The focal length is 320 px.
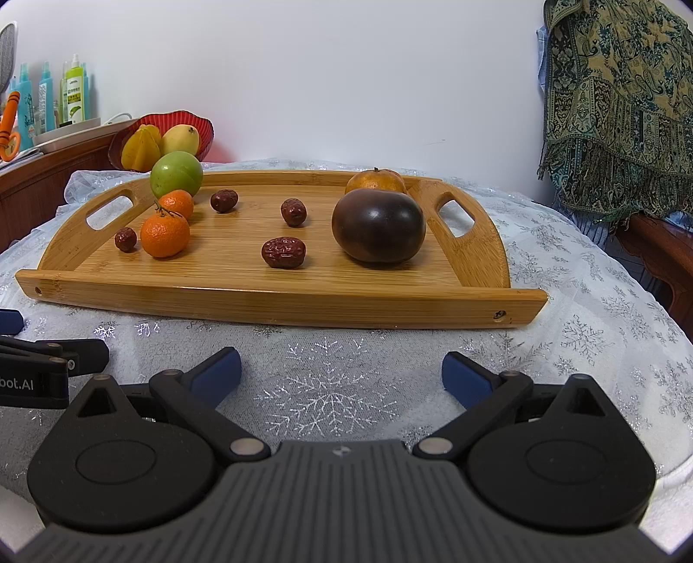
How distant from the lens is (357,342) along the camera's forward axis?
16.8 centimetres

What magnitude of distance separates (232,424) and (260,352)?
0.10m

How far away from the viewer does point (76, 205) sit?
1.184ft

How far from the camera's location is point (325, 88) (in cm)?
58.8

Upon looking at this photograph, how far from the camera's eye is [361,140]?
0.64 metres

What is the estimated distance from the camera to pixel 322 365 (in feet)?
0.51

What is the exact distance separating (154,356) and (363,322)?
11.7 centimetres

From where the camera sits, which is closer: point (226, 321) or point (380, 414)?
point (380, 414)

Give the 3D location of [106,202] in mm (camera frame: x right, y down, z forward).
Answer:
(-247, -78, 263)

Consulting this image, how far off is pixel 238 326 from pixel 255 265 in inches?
2.18

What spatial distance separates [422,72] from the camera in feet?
1.81

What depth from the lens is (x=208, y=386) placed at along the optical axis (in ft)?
0.31

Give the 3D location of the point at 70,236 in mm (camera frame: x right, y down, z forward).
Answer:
(-239, -36, 205)

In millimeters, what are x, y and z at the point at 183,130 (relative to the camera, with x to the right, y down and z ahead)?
(-280, -256, 472)

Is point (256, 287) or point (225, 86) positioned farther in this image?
point (225, 86)

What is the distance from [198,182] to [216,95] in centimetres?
44.1

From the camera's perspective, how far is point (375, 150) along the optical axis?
65.0cm

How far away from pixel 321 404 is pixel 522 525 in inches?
4.46

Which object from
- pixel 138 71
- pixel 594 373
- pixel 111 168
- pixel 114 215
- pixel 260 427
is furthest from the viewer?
pixel 138 71

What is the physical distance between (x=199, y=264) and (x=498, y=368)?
0.20m

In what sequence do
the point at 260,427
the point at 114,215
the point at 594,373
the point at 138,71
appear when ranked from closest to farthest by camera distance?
the point at 260,427 < the point at 594,373 < the point at 114,215 < the point at 138,71

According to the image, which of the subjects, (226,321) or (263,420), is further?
(226,321)

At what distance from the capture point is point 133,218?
0.936 ft
